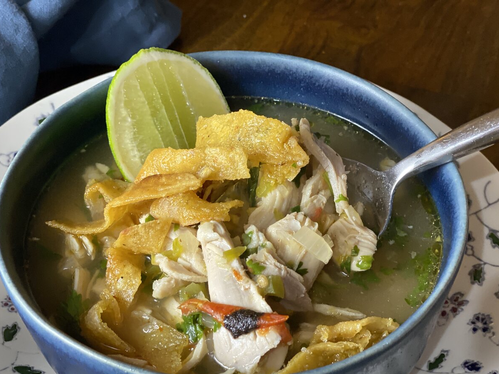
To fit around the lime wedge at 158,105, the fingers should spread 4.0 cm.
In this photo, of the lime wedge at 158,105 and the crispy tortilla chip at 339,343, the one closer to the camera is the crispy tortilla chip.
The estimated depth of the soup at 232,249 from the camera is 31.4 cm.
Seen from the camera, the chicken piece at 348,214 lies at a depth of 33.4 cm.
